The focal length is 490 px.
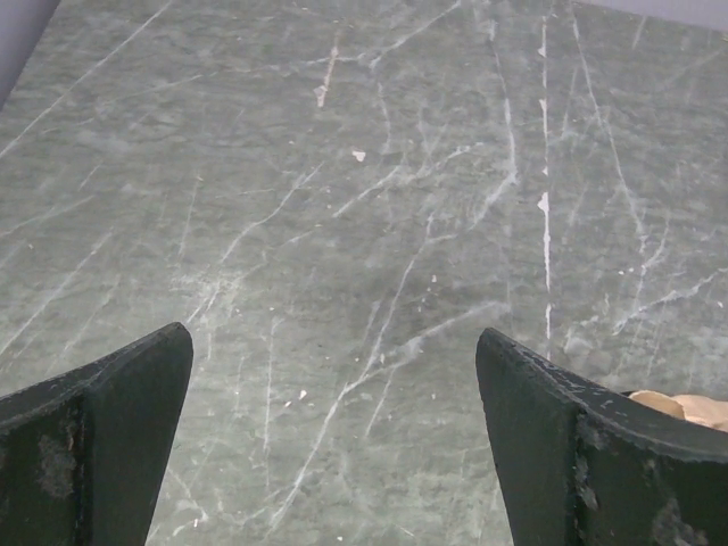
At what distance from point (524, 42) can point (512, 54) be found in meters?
0.025

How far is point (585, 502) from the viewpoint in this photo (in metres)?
0.084

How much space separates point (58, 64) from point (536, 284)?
1.595ft

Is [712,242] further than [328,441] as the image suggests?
Yes

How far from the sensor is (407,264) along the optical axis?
1.379ft

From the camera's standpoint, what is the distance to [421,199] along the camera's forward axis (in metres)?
0.447

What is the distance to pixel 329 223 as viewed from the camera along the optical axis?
426mm

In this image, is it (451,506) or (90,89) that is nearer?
(451,506)

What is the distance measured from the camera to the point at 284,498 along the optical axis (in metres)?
0.340

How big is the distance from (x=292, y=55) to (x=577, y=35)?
32.0cm

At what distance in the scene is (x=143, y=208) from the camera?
41.0 cm

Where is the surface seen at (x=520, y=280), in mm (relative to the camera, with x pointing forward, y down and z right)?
(428, 6, 135)

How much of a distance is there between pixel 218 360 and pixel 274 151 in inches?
7.67

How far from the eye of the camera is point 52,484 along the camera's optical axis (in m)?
0.078

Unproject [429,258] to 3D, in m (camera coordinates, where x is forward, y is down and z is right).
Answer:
(0.425, -0.012, 0.056)

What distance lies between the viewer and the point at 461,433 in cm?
37.2

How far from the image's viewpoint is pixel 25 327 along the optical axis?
1.187 ft

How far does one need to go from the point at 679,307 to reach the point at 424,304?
0.758ft

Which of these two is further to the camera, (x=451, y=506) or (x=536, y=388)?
(x=451, y=506)

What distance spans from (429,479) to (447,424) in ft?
0.137

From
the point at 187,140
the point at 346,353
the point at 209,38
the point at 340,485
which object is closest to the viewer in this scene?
the point at 340,485

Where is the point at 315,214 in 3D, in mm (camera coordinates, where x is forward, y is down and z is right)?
(428, -51, -42)

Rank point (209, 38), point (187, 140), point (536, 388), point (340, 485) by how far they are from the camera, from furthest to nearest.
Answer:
point (209, 38), point (187, 140), point (340, 485), point (536, 388)
